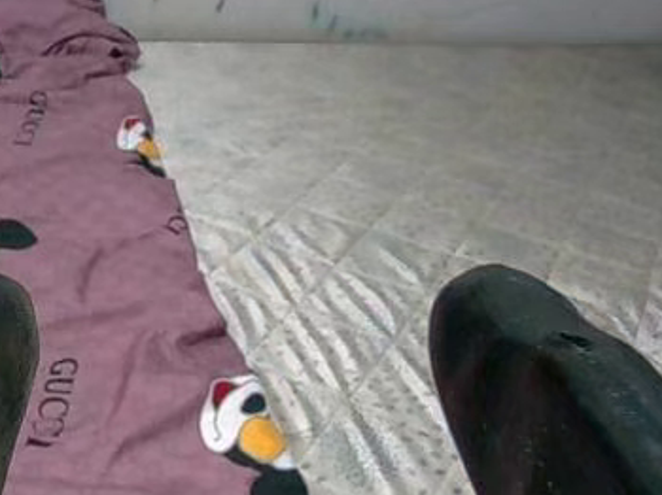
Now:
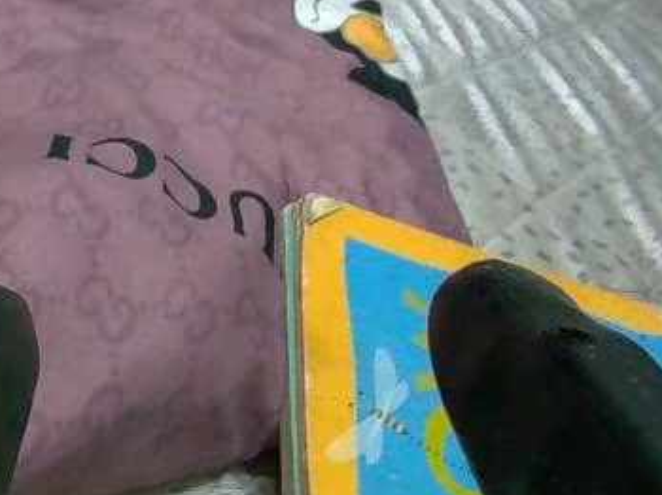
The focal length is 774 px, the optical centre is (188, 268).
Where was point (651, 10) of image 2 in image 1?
[486, 239]
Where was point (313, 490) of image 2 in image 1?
out of view
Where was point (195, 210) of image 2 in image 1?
out of view
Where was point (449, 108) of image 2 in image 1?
[334, 460]
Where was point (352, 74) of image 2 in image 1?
[253, 492]
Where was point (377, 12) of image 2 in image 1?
[262, 405]
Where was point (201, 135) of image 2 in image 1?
out of view
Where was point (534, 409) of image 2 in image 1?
on the gripper
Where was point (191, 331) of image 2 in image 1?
out of view
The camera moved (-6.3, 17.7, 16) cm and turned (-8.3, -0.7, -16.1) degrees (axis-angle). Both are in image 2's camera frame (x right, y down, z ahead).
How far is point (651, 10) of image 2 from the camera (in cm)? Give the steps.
Match in image 1: (486, 239)
Lens distortion: small
With the camera's turn undone = (486, 239) rotated by (8.3, 0.7, 16.1) degrees = (511, 213)
Shift in y = 213 - 10 = 203 px
Pixels from centre = 213 - 268 = -55 px
Depth = (focal length · move down - pixels from centre · move ahead) / shift = (774 · 17.7 - (-55) · 16) / 203 = (13699.8 - (-880)) / 203 = 14579.8 / 203 = 71.8 cm
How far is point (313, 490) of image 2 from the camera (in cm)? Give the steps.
Match in image 1: out of view, so can't triangulate
Depth ≈ 19.3 cm
